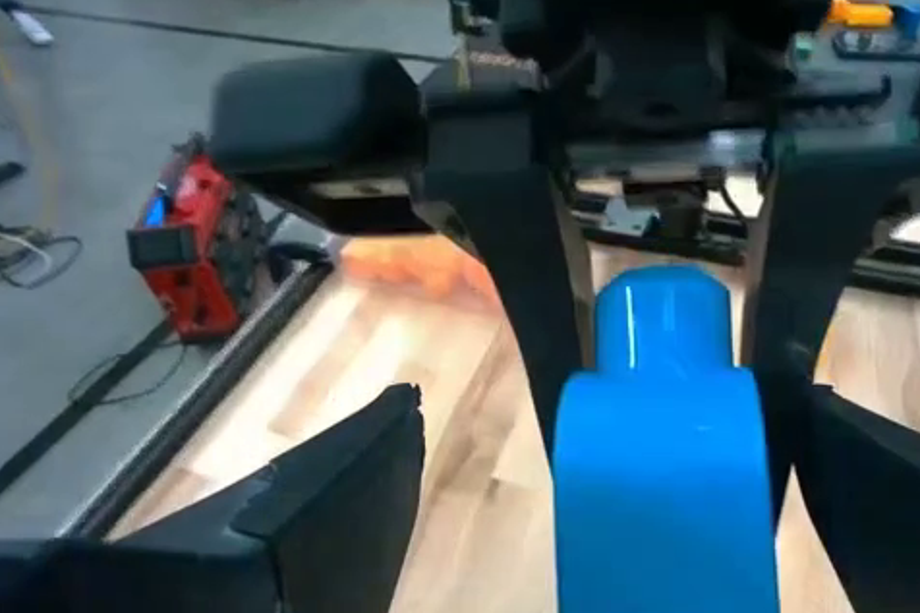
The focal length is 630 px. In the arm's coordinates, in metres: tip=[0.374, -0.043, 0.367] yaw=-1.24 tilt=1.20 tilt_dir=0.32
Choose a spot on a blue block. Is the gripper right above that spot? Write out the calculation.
Blue block: pixel (661, 507)
Where the gripper would land: (612, 413)
Gap right in the picture: about 0.006 m
Gap up in the picture: about -0.021 m
Picture right, in the arm's axes = (cos(yaw), sin(yaw)) = (cos(-1.24), sin(-1.24)) = (0.325, -0.946)
Picture up, in the arm's axes = (-sin(yaw), cos(yaw)) = (0.946, 0.325)
Move = gap right * picture right + gap up * picture up = 0.006 * (0.325, -0.946) + (-0.021) * (0.946, 0.325) = (-0.018, -0.013) m
Target = tip + move = (0.374, -0.043) + (-0.018, -0.013) = (0.356, -0.056) m
Distance to move = sqrt((-0.018)^2 + (-0.013)^2) = 0.022 m
Lined up (within 0.02 m)? 0.022 >= 0.02, so no
